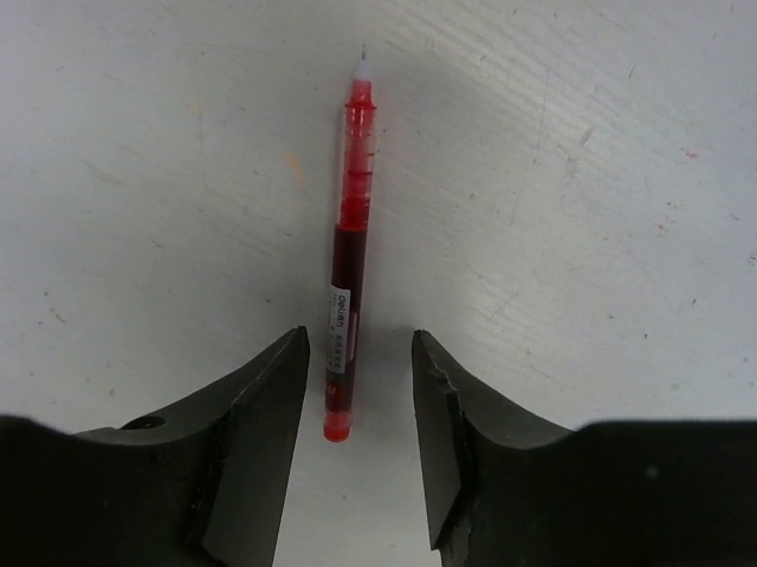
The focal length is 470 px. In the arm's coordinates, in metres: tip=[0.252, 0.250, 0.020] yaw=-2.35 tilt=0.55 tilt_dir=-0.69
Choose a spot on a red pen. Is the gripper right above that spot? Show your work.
Red pen: pixel (350, 230)
Spot straight below the gripper: (359, 341)
Gap right in the picture: about -0.002 m
Gap up in the picture: about 0.036 m
Picture right, in the arm's axes = (cos(yaw), sin(yaw)) = (cos(-2.35), sin(-2.35)) = (-0.703, -0.711)
Picture up, in the arm's axes = (-sin(yaw), cos(yaw)) = (0.711, -0.703)
Move = gap right * picture right + gap up * picture up = -0.002 * (-0.703, -0.711) + 0.036 * (0.711, -0.703) = (0.027, -0.024) m
Target = tip + move = (0.252, 0.250) + (0.027, -0.024) = (0.279, 0.226) m
Length of the move = sqrt(0.027^2 + (-0.024)^2) = 0.036 m
Lined up (within 0.02 m)? 0.036 >= 0.02, so no
